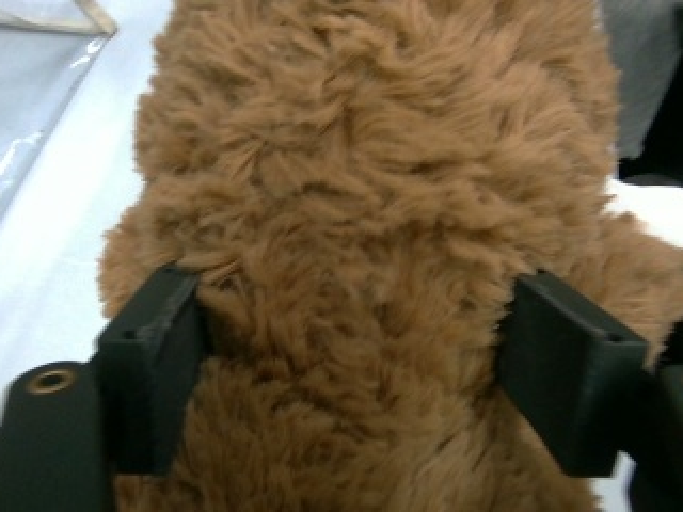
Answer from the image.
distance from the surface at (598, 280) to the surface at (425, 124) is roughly 5.2 centimeters
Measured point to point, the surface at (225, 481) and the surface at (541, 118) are 9.2 centimeters apart.
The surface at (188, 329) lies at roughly 7.9 centimeters from the camera.
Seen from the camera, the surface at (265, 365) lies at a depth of 8.4 centimeters.
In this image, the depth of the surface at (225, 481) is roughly 8.3 centimeters.
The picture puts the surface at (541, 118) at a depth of 9.5 centimeters.
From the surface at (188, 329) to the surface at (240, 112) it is 4.2 centimeters.
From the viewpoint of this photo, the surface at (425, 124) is 8.8 centimeters away.
